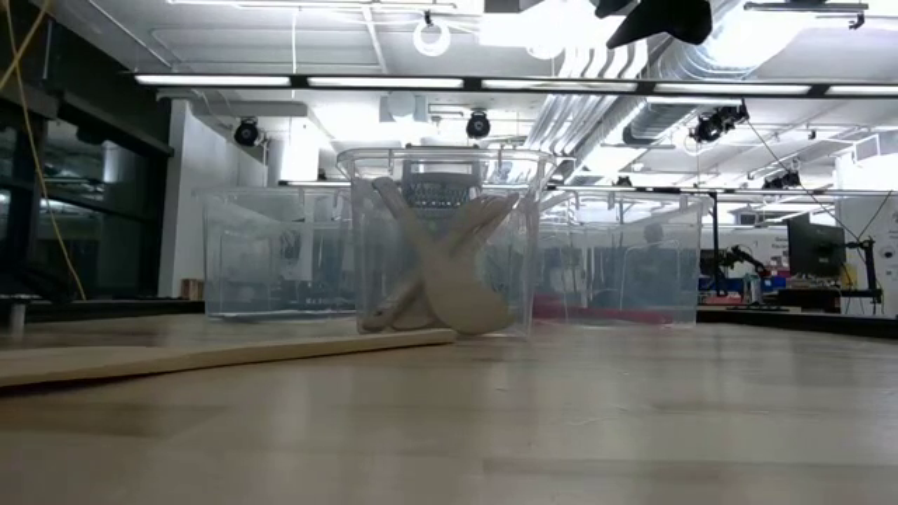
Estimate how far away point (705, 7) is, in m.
0.457
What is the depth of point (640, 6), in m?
0.461
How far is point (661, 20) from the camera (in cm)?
44.5
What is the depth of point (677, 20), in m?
0.446
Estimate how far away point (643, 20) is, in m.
0.454
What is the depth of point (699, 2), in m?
0.461
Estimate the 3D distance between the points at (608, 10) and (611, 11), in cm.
0.4
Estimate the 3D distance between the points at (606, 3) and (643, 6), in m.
0.066
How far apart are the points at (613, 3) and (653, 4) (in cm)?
7.0
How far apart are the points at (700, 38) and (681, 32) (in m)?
0.024
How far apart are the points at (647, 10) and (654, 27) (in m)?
0.023
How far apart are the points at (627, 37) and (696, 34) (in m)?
0.080
